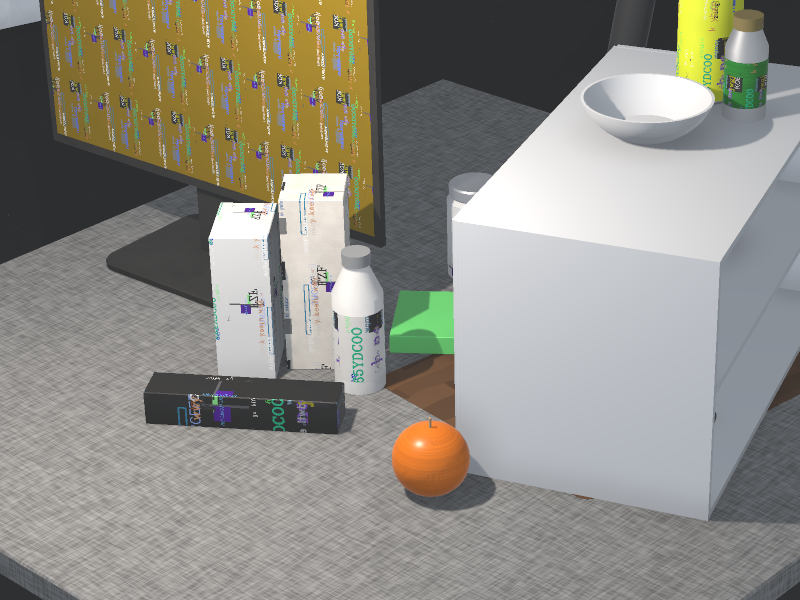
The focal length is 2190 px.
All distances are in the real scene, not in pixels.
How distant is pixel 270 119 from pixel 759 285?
0.579m

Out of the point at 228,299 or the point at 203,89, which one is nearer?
the point at 228,299

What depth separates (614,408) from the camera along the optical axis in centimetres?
204.0

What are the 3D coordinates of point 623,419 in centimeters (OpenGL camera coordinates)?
(20.8, -11.1, -204.1)

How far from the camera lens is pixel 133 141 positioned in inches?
101.13

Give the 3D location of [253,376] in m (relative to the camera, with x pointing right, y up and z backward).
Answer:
(-0.154, -0.081, -2.310)

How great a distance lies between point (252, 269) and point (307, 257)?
61 millimetres

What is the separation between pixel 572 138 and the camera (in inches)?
86.08

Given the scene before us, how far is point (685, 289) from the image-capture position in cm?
195.5

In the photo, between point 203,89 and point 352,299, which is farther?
point 203,89

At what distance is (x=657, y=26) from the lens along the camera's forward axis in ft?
18.269

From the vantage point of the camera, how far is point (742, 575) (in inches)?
77.65

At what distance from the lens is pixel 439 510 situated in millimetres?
2081

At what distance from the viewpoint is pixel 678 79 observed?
7.297 feet

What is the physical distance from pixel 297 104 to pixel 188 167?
211 millimetres

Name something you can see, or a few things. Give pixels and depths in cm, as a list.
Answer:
- box [247, 289]: 226.3 cm
- bottle [746, 69]: 218.5 cm

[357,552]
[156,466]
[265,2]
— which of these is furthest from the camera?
[265,2]

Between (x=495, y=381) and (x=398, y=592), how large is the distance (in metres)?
0.237
